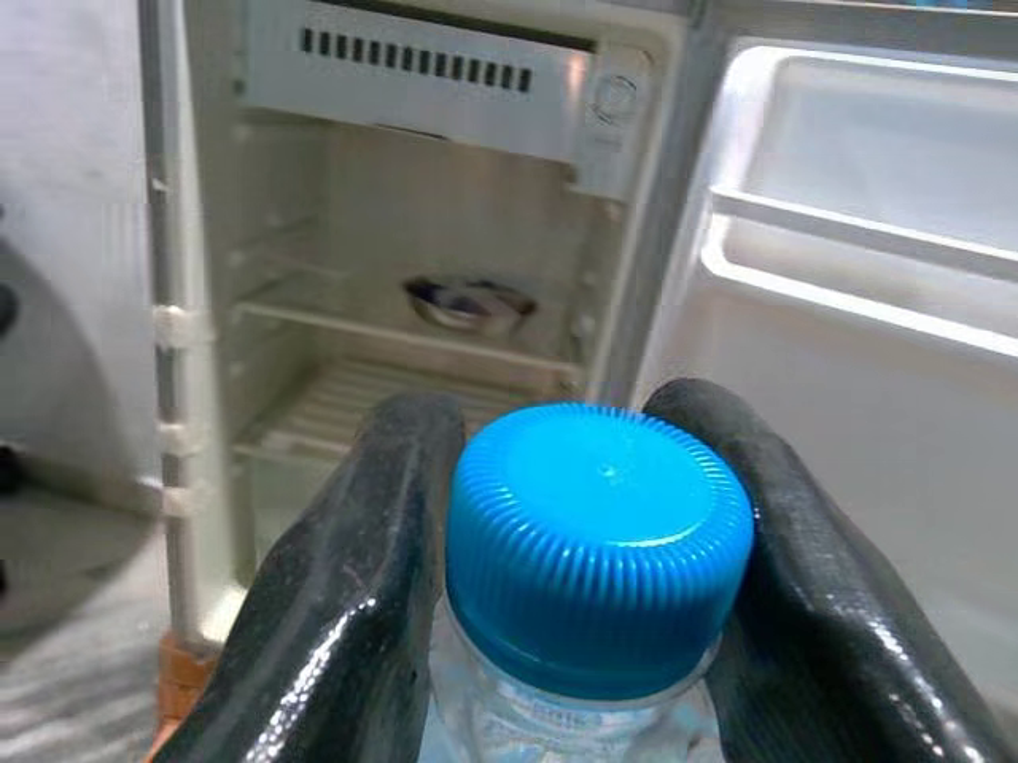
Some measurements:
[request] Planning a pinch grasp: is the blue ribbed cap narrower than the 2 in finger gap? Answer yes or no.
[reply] yes
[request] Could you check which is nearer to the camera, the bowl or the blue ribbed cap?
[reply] the blue ribbed cap
